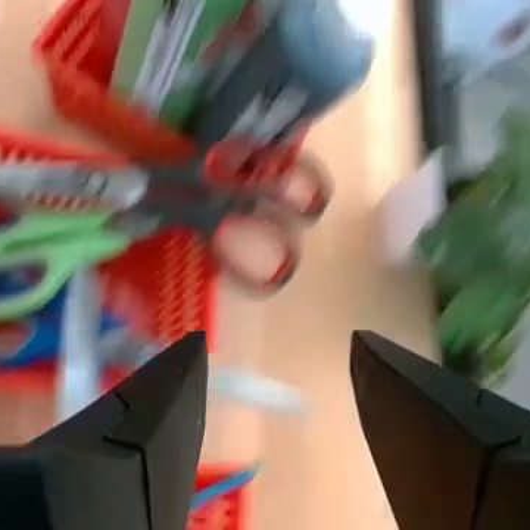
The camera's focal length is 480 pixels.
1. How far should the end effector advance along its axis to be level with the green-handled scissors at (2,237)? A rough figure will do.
roughly 12 centimetres
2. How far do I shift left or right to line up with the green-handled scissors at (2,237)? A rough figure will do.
12 centimetres to the left
